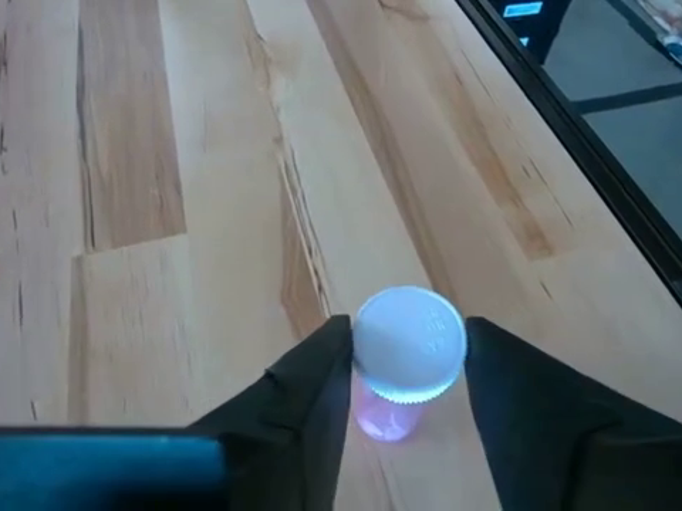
> Quick one: how much further out is the spot at pixel column 128, row 261 than the spot at pixel column 648, row 486? Reply in plain English.
Depth difference is 14.1 cm.
> If I'm looking through this camera, how far away is the spot at pixel column 81, row 304? Reply in plain English.
The camera is 17.6 cm from the spot at pixel column 81, row 304.
> Using depth, how far is the spot at pixel column 648, row 486 from the spot at pixel column 524, row 310? Reply in plain English.
I get 13.4 cm.
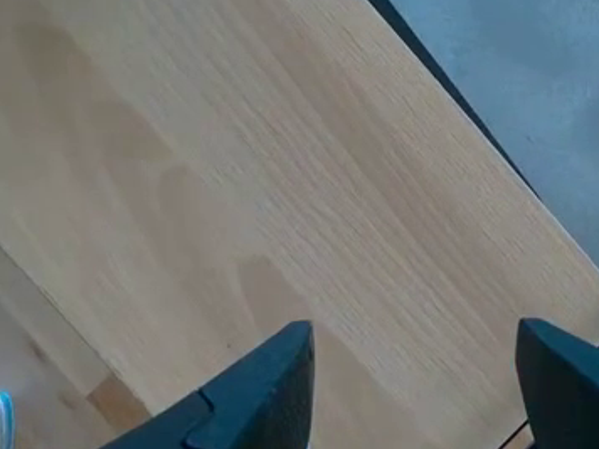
> Quick one: how much further out is the spot at pixel column 586, row 194 than the spot at pixel column 399, row 148? Reply in plain English.
Depth difference is 100.3 cm.
> If I'm looking through this camera, how far away is the spot at pixel column 147, row 81? Reply in plain English.
The camera is 25.6 cm from the spot at pixel column 147, row 81.
> Using depth, how far is the spot at pixel column 399, row 148 from the spot at pixel column 483, row 254? Reply in plain English.
I get 6.3 cm.
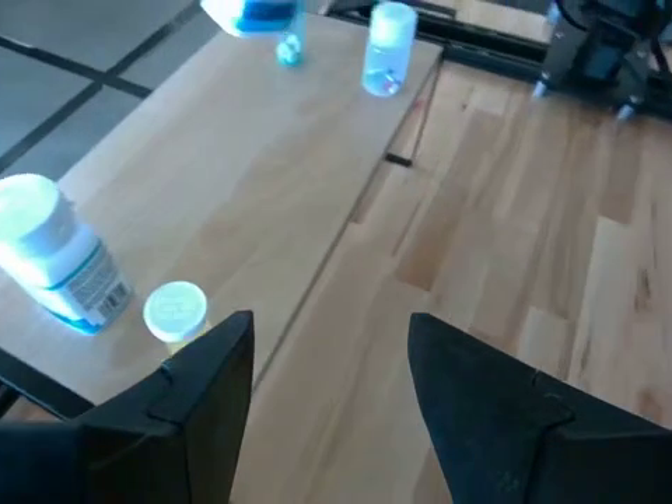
> Quick one: how much further out is the spot at pixel column 324, row 115 than the spot at pixel column 146, row 182? Reply in plain English.
Depth difference is 4.6 cm.
> If I'm looking through this camera, how far away is the spot at pixel column 366, row 392? Reply in plain English.
The camera is 38.0 cm from the spot at pixel column 366, row 392.
> Using depth, how far is the spot at pixel column 497, row 213 from the spot at pixel column 513, row 262? Reply in plain English.
I get 6.2 cm.
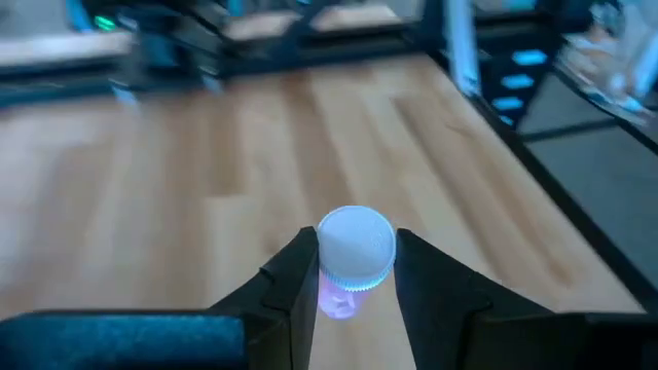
> Quick one: how much further out is the spot at pixel column 209, row 35 than the spot at pixel column 408, row 279? Reply in plain English.
Depth difference is 33.3 cm.
> If I'm looking through this camera, how far away is the spot at pixel column 363, row 350? Reply in plain English.
The camera is 23.0 cm from the spot at pixel column 363, row 350.
> Using depth, how far is the spot at pixel column 408, row 279 from the spot at pixel column 363, row 350? Reply in plain English.
I get 16.8 cm.
